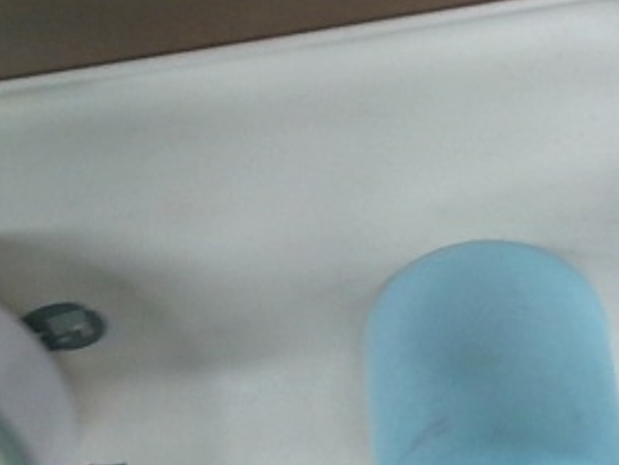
Which is at a greater distance from the camera, the spot at pixel [170, 293] or the spot at pixel [524, 103]? Answer: The spot at pixel [170, 293]
How far do you reckon the spot at pixel [398, 106] is from the spot at pixel [168, 209]? Give it in inches. Answer: Around 2.8 in
Could you estimate how far the spot at pixel [559, 311] is from the camera? Give it in inches. Answer: Around 9.0 in
I need to know if the spot at pixel [168, 209] is closer than 20 in to the camera. (Y/N) Answer: Y
